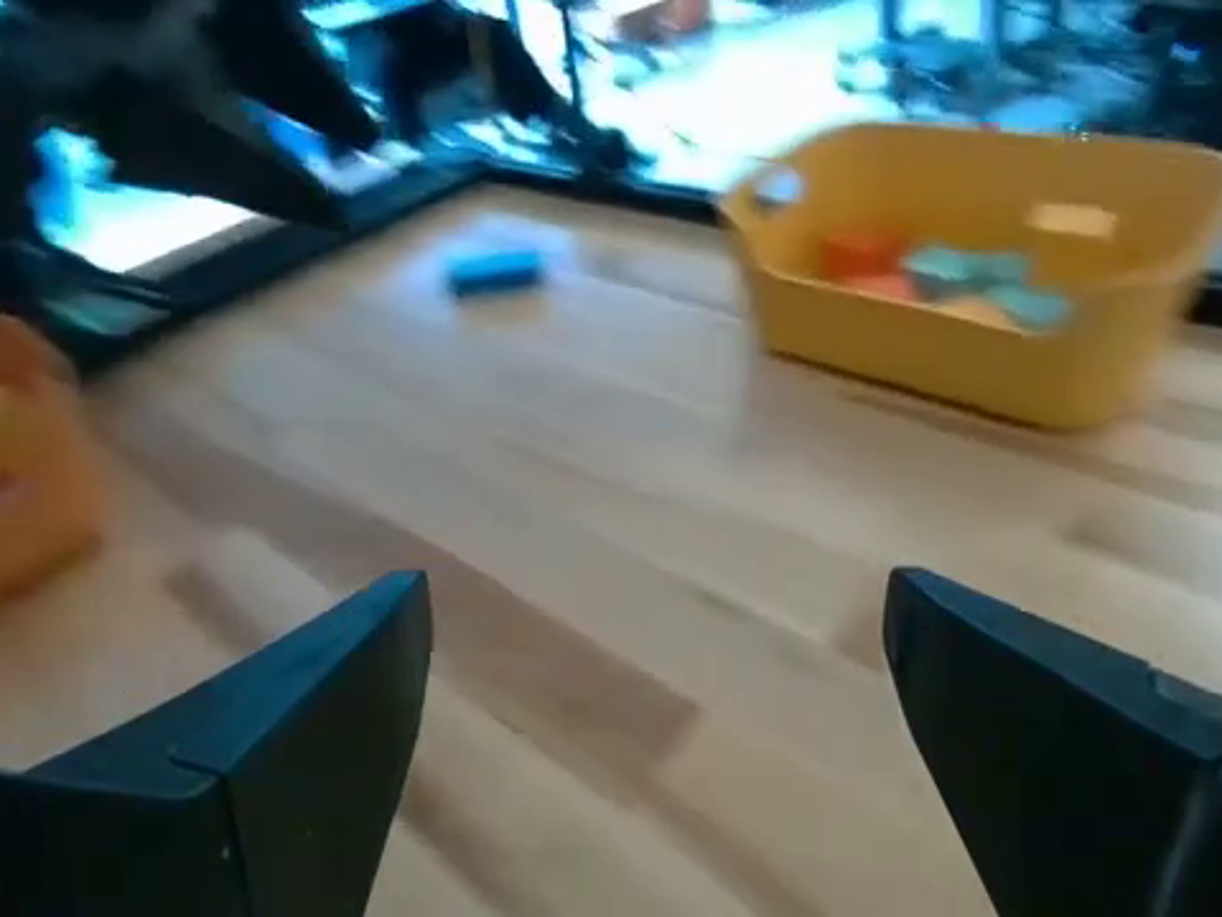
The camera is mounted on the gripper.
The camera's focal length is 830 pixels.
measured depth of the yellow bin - 390 mm
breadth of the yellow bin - 182 mm
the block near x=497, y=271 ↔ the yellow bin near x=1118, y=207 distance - 341 mm
